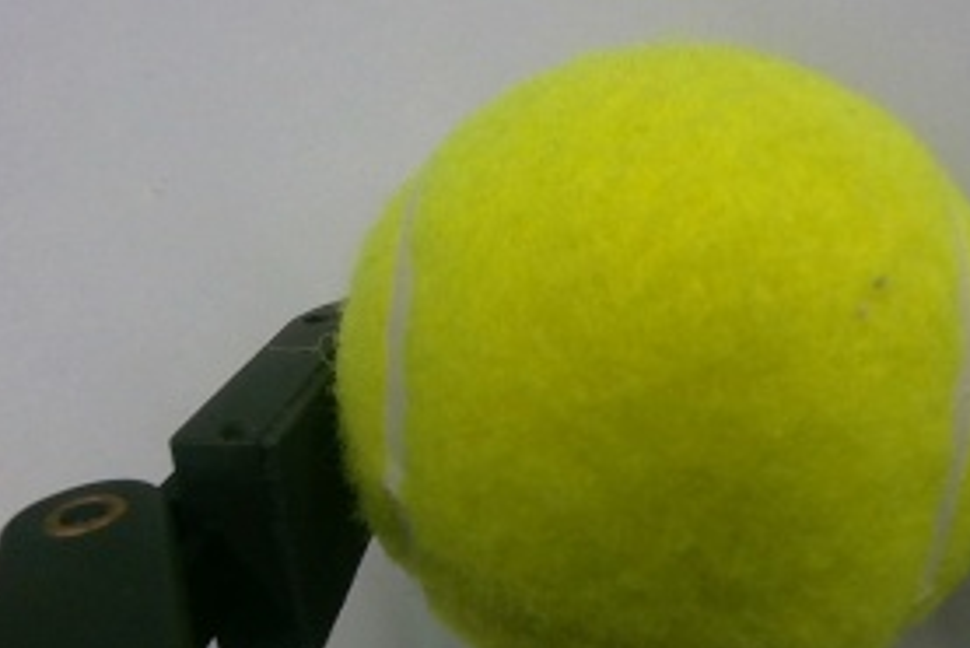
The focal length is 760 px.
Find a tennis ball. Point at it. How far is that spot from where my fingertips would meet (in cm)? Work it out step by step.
Where the fingertips would meet: at (661, 404), depth ≈ 11.2 cm
Tennis ball: at (681, 380), depth ≈ 5.9 cm
Forward = object depth - fingertip depth = 5.9 - 11.2 = -5.3 cm
Right of the fingertips ≈ -0.3 cm
Down from the fingertips ≈ -0.5 cm
Distance = √(forward² + right² + down²) = √((-5.3)² + (-0.3)² + (-0.5)²) = 5.3 cm
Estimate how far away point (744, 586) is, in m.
0.062
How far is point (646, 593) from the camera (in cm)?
6.2
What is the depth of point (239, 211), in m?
0.141
